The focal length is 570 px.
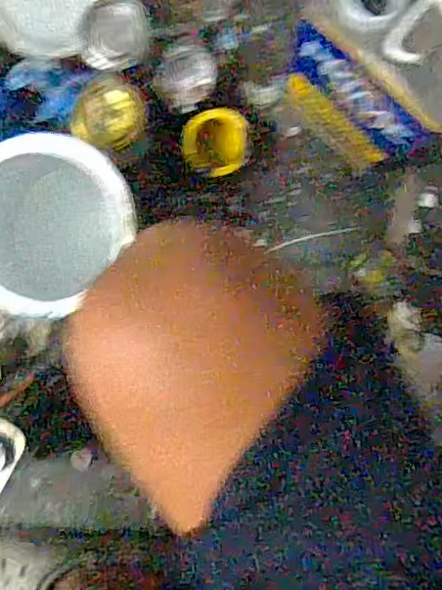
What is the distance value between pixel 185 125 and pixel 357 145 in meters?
0.21

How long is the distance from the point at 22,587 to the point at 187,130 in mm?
569

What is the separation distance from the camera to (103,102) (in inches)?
22.84

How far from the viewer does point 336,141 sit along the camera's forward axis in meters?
0.70

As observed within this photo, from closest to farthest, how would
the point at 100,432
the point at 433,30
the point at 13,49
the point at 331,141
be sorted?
1. the point at 100,432
2. the point at 433,30
3. the point at 13,49
4. the point at 331,141

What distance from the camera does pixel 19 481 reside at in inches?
28.68

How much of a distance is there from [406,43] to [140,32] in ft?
0.87

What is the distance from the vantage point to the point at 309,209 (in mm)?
705

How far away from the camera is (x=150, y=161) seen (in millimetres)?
622

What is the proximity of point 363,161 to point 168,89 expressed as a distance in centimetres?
25.5

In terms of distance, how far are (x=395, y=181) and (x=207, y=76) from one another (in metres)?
0.26

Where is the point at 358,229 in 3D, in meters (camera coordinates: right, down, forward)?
(0.170, -0.082, 0.712)

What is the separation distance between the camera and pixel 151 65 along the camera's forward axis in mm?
593

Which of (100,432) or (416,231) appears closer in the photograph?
(100,432)

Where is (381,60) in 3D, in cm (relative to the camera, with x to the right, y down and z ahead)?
(13.1, -19.2, 46.7)

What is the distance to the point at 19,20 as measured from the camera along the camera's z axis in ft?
1.90

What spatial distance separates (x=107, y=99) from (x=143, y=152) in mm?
66

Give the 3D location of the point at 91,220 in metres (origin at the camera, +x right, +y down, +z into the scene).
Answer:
(-0.120, -0.069, 0.523)

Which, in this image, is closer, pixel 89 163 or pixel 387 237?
pixel 89 163

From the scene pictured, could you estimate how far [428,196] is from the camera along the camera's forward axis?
711mm

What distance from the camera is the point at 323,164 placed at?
0.70m

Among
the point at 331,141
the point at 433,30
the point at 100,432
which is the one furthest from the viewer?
the point at 331,141
